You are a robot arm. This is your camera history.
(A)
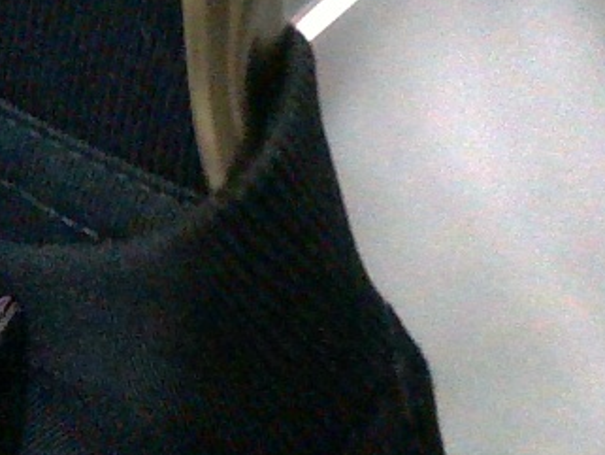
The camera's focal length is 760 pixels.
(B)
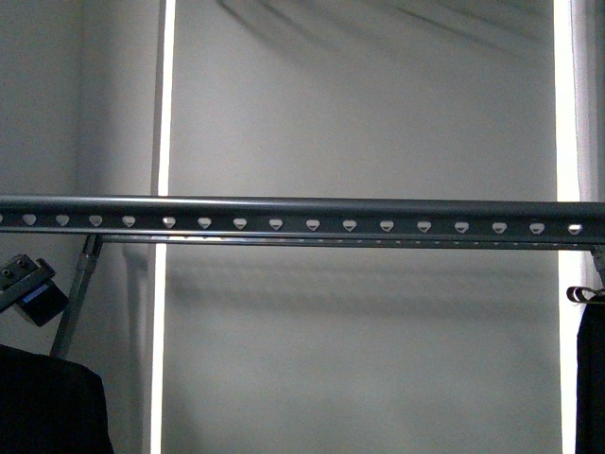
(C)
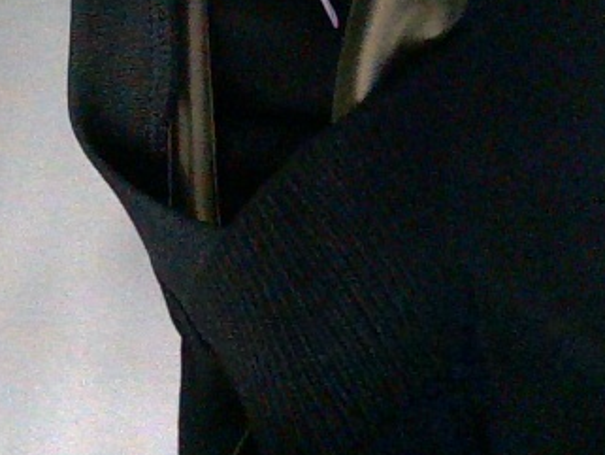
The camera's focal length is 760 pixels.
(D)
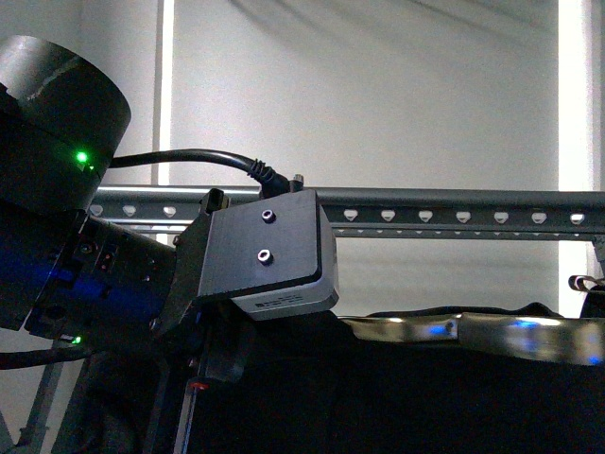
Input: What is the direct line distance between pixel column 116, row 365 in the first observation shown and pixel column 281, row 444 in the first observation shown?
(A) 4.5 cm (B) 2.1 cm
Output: (B)
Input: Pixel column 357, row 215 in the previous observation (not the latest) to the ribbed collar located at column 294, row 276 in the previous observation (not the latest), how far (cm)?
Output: 0.7 cm
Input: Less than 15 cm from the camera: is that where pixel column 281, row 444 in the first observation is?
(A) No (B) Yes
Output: (B)
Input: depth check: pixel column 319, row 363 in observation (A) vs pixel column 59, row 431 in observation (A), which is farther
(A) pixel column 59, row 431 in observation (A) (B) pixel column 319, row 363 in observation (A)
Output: (A)
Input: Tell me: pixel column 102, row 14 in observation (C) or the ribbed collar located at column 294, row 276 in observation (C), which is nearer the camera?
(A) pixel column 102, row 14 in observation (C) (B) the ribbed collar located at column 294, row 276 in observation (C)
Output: (B)
